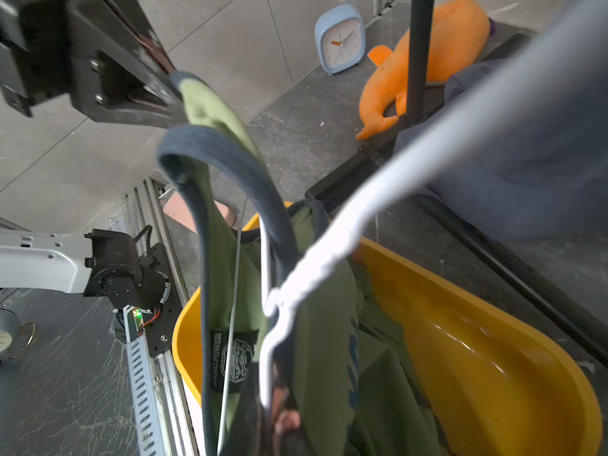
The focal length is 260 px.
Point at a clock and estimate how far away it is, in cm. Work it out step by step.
Position in the image: (338, 27)
Edges: (316, 44), (364, 32)
Apparent size = √((364 - 316)² + (44 - 32)²) = 49 px
Actual size ≈ 9.4 cm
Depth = focal length · actual size / apparent size = 260 · 9.4 / 49 = 49.9 cm
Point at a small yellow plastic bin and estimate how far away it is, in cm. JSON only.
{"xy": [508, 390], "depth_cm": 23.7}
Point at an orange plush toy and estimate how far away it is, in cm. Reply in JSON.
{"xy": [460, 29], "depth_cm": 36.4}
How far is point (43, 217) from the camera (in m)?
0.595
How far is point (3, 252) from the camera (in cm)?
27.7
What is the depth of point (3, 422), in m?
0.473
